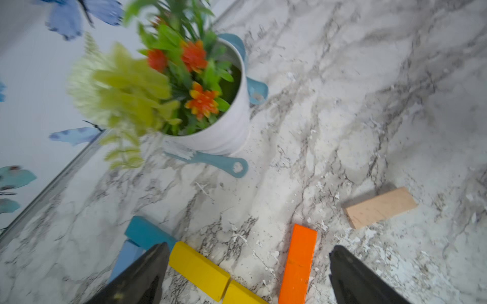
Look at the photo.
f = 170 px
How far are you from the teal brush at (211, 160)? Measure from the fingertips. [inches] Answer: It measures 8.0 inches.
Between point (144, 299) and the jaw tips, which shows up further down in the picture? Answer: Point (144, 299) is further down in the picture.
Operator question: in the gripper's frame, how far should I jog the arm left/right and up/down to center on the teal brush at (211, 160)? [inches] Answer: Shift 2.3 inches to the left and 2.0 inches down.
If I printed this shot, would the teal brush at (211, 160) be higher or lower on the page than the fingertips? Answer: The teal brush at (211, 160) is higher in the shot.
